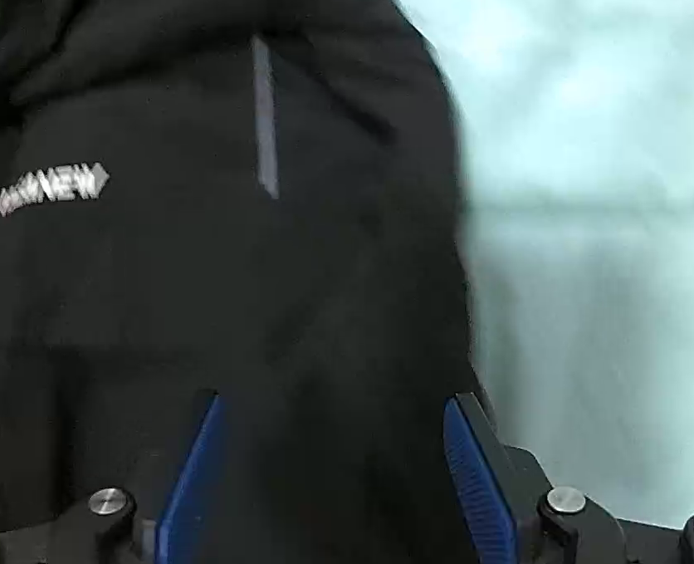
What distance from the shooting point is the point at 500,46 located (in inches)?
7.84

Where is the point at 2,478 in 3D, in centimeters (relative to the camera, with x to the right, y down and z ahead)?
(-16.1, 9.3, 18.6)

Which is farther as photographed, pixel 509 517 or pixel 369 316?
pixel 369 316

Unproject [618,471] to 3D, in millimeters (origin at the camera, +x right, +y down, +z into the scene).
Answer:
(108, 76, 172)

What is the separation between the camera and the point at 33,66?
0.212m

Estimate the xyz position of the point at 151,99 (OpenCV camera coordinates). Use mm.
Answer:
(-84, -79, 199)

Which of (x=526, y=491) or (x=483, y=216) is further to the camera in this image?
(x=483, y=216)

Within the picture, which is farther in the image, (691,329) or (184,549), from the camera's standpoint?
(691,329)

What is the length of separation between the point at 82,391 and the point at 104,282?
46mm

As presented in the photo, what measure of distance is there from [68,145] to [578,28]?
236 mm

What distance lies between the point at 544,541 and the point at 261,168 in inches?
6.23

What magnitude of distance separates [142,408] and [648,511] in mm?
207

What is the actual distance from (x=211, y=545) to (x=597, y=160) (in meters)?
0.214

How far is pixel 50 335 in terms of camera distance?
190 millimetres

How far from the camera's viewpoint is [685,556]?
0.062 m

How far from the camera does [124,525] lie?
71 millimetres

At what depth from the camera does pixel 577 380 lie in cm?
18.0

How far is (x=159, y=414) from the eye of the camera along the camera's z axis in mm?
179

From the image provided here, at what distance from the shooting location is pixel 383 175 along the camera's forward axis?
0.183 m

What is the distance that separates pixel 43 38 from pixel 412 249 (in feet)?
0.707

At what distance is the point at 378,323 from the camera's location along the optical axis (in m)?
0.173
